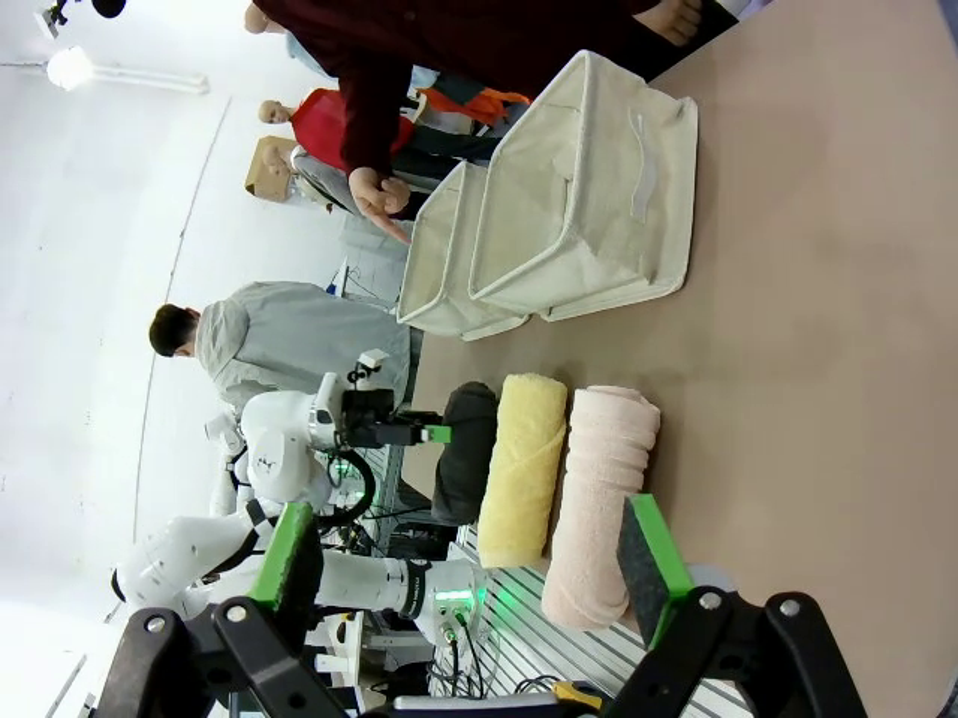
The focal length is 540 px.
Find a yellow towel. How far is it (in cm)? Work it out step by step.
Position in the image: (524, 470)
Edge pixels: (506, 565), (539, 375)
Apparent size = sqrt((539 - 506)^2 + (565 - 375)^2) = 193 px
Real size: about 21.8 cm
Distance = focal length * real size / apparent size = 540 * 21.8 / 193 = 61.0 cm
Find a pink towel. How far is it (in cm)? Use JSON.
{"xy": [614, 425], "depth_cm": 44.8}
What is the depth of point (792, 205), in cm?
36.5
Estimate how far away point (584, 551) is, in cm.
43.4
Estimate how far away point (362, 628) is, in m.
2.112
